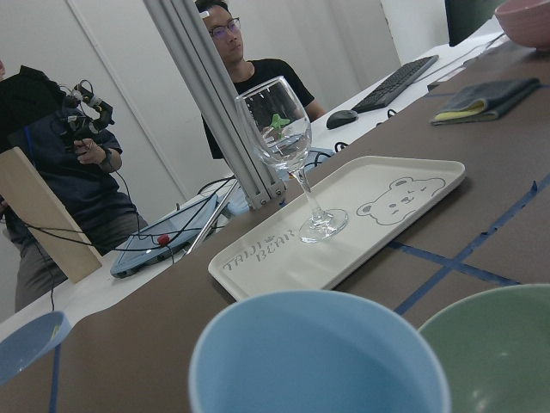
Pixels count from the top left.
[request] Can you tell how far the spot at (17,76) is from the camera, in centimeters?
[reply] It's 102.1 centimeters away.
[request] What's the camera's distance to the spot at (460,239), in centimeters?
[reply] Roughly 38.5 centimeters.
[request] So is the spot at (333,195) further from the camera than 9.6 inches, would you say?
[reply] yes
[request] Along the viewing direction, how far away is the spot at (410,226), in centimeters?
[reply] Estimated at 44.2 centimeters.
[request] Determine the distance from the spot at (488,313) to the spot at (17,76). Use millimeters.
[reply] It's about 1183 millimeters.
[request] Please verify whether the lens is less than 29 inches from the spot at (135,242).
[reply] no
